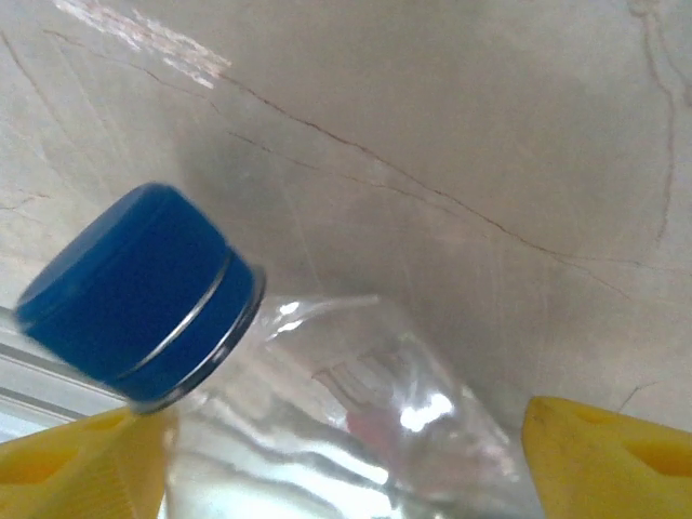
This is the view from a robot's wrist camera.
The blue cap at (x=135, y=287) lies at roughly 2.2 inches from the camera.
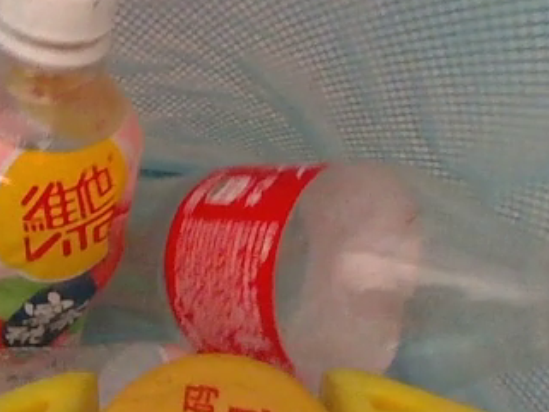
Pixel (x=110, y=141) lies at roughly 6.3 inches from the camera.
